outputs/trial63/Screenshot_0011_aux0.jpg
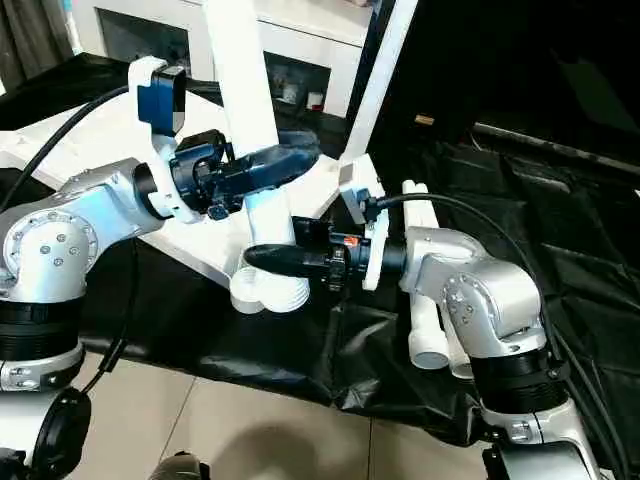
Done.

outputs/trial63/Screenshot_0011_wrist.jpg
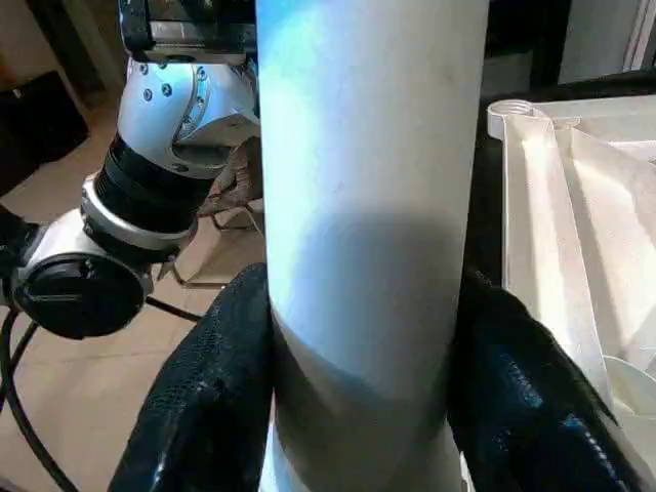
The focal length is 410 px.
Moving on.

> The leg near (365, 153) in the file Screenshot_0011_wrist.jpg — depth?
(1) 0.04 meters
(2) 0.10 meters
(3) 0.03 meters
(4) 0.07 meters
(4)
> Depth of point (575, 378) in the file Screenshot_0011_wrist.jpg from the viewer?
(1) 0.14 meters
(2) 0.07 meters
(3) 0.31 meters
(2)
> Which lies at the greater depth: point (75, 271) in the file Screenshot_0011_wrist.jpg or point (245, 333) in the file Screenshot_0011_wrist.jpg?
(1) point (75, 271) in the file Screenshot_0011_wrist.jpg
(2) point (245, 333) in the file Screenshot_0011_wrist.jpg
(1)
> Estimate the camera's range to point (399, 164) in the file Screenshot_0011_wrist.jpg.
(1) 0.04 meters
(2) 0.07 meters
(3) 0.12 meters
(2)
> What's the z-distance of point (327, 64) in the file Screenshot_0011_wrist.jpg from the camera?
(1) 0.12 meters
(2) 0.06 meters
(2)
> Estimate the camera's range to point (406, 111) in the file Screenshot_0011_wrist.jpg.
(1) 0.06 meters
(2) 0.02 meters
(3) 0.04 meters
(1)
